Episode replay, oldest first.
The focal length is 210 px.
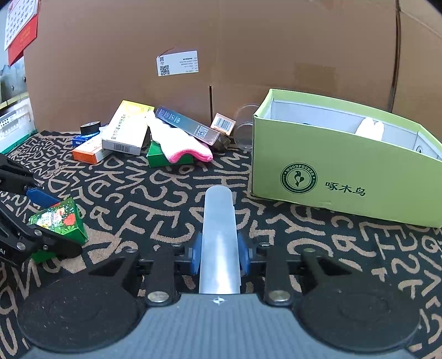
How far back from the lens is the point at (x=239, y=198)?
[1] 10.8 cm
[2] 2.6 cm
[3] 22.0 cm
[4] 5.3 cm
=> [3]
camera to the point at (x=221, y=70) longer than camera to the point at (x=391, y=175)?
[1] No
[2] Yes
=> [2]
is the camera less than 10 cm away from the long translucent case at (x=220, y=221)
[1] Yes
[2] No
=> [2]
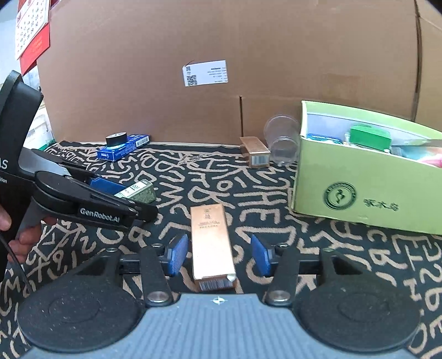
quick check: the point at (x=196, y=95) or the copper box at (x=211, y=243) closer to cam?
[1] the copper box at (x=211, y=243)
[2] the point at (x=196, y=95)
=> [1]
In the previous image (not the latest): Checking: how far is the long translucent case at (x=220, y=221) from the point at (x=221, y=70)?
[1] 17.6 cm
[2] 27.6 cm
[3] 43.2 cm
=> [2]
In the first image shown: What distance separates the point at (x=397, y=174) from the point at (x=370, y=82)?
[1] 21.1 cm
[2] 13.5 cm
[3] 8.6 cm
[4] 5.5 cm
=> [1]
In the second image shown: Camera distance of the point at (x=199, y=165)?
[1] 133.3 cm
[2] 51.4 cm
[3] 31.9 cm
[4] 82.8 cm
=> [3]
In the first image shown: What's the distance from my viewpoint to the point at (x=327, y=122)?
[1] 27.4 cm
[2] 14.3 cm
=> [1]
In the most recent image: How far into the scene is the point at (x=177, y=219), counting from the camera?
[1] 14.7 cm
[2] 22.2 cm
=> [2]
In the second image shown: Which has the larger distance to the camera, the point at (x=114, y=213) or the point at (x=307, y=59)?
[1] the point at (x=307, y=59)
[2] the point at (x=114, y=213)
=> [1]
